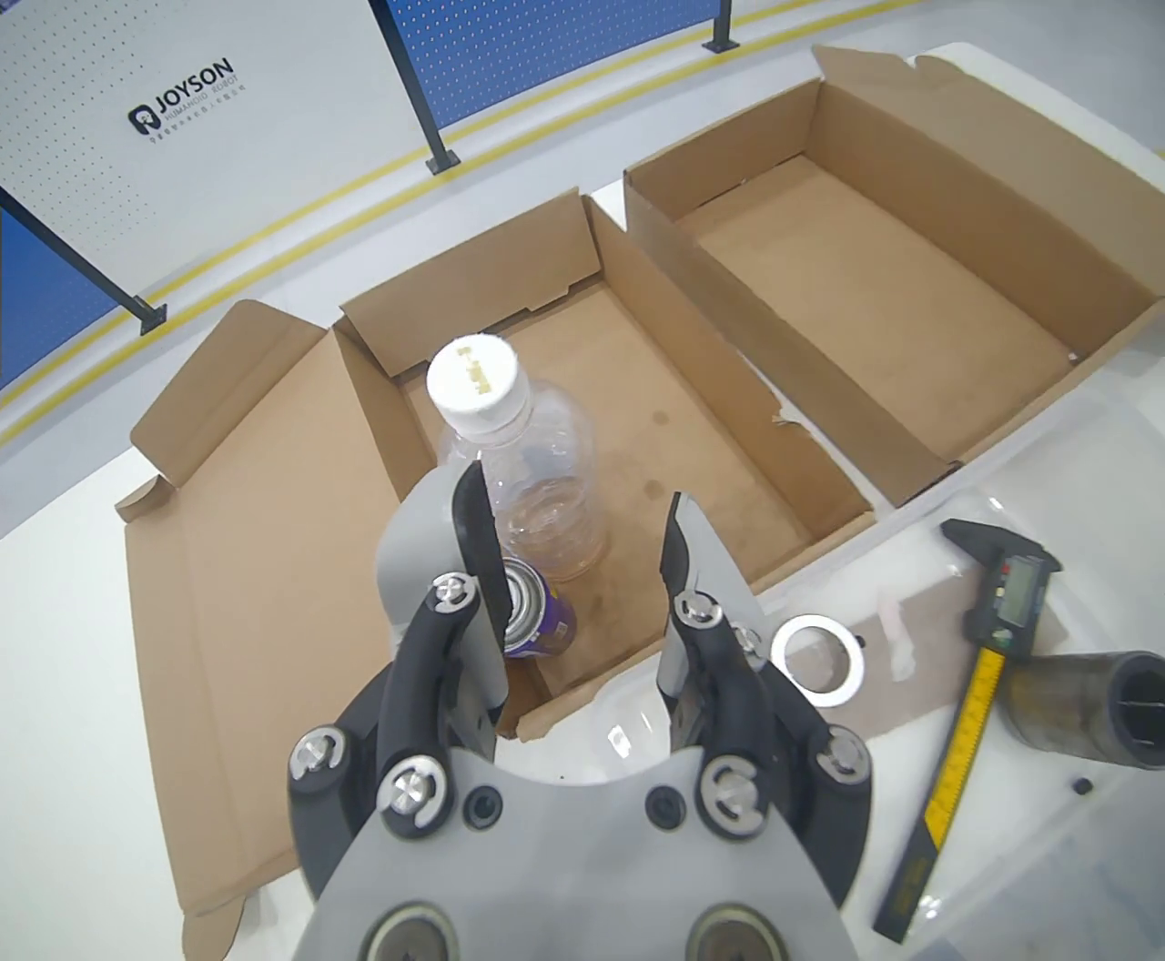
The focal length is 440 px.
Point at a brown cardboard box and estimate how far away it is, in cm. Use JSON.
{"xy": [896, 238], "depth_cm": 35.3}
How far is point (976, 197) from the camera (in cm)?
30.0
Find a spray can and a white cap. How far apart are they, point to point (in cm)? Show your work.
Spray can: pixel (540, 629), depth ~ 19.8 cm
White cap: pixel (479, 385), depth ~ 13.3 cm
Difference across the image ~ 9.5 cm
Depth difference = 19.8 - 13.3 = 6.5 cm
Total distance = sqrt(difference across the image**2 + depth difference**2) = sqrt(9.5**2 + 6.5**2) = 11.5 cm
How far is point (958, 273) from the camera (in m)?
0.332
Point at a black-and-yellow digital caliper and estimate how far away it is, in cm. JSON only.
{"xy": [1017, 569], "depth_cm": 23.7}
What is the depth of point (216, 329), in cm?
30.0
